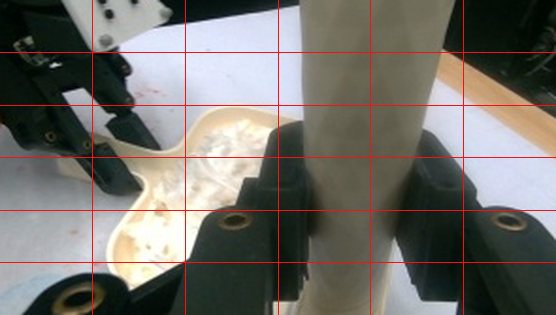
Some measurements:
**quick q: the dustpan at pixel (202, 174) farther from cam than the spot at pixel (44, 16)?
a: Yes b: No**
a

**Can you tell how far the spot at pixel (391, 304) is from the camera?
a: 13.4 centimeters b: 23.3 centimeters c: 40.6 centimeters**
b

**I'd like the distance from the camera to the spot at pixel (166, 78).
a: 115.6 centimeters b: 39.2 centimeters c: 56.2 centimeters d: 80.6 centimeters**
b

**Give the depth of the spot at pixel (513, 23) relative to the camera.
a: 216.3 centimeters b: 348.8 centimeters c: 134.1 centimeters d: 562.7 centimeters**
c

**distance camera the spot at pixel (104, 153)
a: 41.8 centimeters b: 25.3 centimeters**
b

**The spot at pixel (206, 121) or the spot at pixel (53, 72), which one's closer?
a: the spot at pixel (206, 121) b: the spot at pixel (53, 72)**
b

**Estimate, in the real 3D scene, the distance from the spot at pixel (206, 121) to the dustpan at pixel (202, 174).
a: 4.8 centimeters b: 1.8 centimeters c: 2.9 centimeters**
a

